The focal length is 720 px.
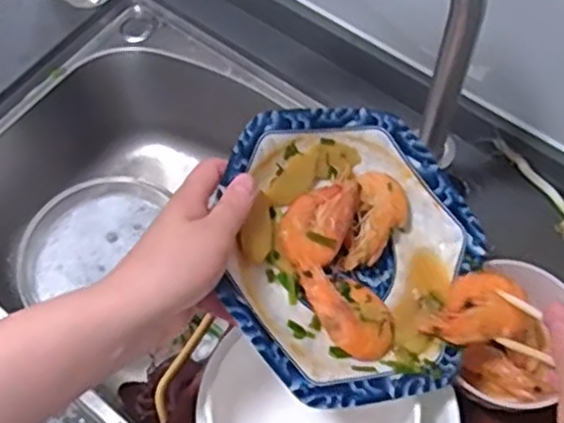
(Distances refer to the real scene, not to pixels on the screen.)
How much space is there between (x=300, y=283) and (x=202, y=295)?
8.5 centimetres

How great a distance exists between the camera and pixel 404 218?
55.7 centimetres

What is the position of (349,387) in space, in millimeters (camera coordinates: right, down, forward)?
(44, 115, 476)

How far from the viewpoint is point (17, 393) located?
372mm

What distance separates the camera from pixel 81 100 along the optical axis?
846 millimetres

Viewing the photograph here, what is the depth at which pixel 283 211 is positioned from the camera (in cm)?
51.2

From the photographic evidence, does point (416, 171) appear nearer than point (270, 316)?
No

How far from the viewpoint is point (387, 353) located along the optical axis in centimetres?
50.8

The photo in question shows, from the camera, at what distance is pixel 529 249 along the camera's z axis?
0.676 meters

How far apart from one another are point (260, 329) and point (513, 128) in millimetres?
352

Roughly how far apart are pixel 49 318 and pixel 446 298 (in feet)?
0.934

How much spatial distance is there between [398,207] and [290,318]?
0.120 m

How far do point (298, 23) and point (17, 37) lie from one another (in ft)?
1.053

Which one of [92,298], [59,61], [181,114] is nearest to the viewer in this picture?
[92,298]

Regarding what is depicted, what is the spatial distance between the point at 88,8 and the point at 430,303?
1.792 ft

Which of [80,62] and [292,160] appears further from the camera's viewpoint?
[80,62]

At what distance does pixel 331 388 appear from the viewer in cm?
46.9

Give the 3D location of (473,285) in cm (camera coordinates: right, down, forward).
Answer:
(13.8, 5.3, 53.0)

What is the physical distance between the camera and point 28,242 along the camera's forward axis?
81.7cm

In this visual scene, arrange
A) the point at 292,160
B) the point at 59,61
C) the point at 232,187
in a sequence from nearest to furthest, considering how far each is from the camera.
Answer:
1. the point at 232,187
2. the point at 292,160
3. the point at 59,61

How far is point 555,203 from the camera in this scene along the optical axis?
2.283ft

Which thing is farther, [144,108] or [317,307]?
[144,108]

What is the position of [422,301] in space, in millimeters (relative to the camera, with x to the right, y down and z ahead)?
(103, 66, 538)
